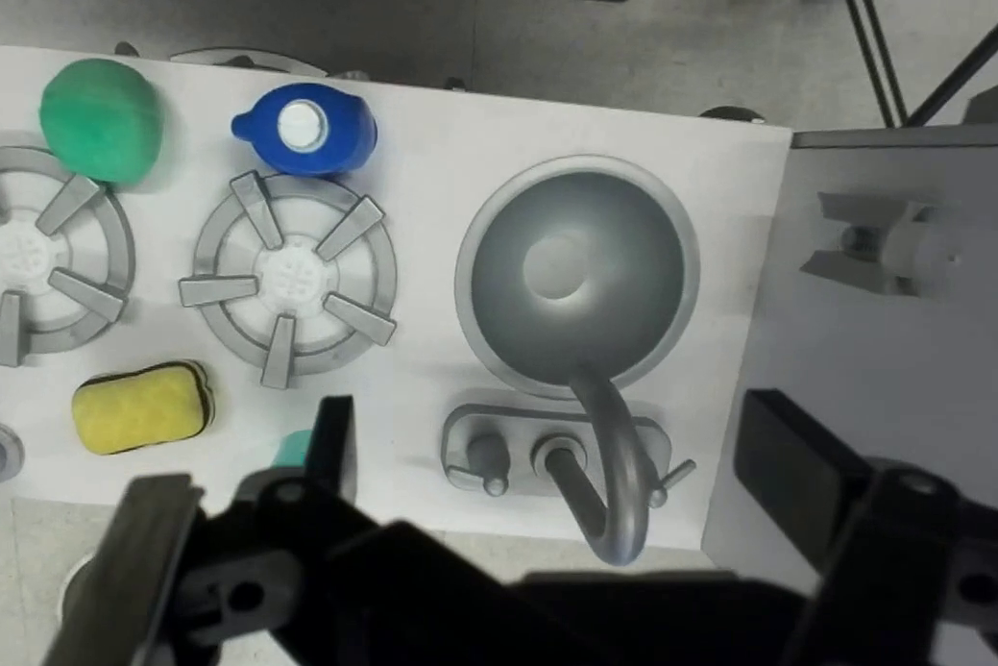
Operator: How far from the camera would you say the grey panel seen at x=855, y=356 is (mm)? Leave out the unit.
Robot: 372
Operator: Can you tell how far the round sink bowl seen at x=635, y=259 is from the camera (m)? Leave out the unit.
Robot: 0.469
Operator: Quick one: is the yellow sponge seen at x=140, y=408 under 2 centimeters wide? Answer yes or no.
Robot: no
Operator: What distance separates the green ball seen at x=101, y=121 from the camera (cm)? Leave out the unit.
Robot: 41.4
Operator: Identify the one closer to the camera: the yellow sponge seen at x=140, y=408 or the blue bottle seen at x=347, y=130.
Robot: blue bottle
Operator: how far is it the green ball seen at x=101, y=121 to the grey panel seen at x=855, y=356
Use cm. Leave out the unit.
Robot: 44.1
